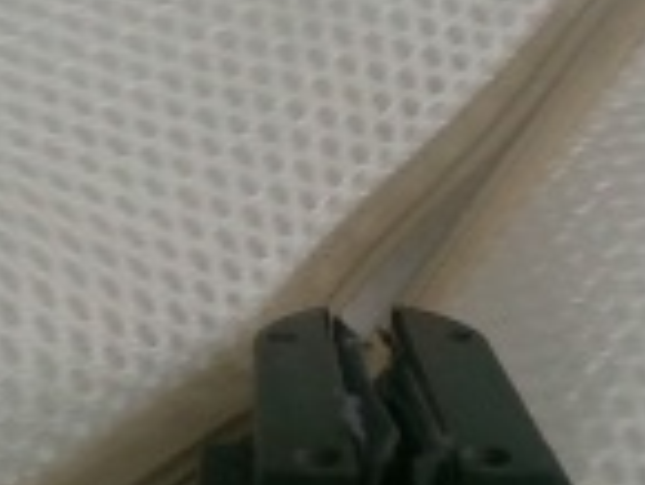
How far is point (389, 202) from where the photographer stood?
0.404 ft

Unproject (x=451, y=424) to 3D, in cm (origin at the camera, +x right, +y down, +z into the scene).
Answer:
(1.0, 1.5, 7.8)

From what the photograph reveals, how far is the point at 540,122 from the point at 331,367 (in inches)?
2.60

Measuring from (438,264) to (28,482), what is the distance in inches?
2.27

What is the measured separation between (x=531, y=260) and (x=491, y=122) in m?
0.023

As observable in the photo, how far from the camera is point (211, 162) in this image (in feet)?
0.383

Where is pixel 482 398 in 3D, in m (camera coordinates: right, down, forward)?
(0.014, 0.013, 0.083)

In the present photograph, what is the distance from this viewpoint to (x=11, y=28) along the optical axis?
136mm

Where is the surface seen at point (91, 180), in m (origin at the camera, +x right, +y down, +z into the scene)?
(-0.026, -0.007, 0.110)

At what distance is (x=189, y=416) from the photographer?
9.8 centimetres

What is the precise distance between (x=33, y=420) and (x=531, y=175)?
7.6 centimetres

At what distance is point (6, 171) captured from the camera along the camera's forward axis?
10.7 centimetres

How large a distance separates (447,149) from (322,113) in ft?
0.058

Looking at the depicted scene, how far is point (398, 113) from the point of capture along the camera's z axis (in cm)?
13.1

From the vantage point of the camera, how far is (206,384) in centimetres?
10.1

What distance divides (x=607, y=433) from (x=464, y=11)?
7.0cm

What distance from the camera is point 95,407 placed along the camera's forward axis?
95mm

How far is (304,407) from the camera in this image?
0.083 meters
